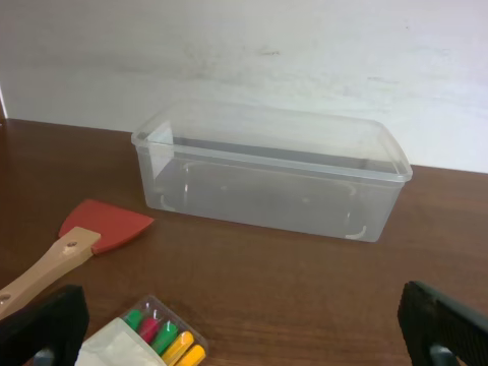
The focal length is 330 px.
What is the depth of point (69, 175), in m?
0.492
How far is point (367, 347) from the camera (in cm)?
27.8
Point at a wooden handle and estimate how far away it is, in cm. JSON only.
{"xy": [67, 254], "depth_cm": 32.6}
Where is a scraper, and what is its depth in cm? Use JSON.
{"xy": [101, 225], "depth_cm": 37.4}
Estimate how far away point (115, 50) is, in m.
0.589
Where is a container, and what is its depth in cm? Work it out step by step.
Position in the image: (302, 172)
Opposite edges: (137, 150), (402, 185)
Apparent size = √((402 - 137)² + (185 - 150)²) = 267 px
Real size ≈ 28.9 cm
Distance from the camera = focal length · real size / apparent size = 330 · 28.9 / 267 = 35.7 cm
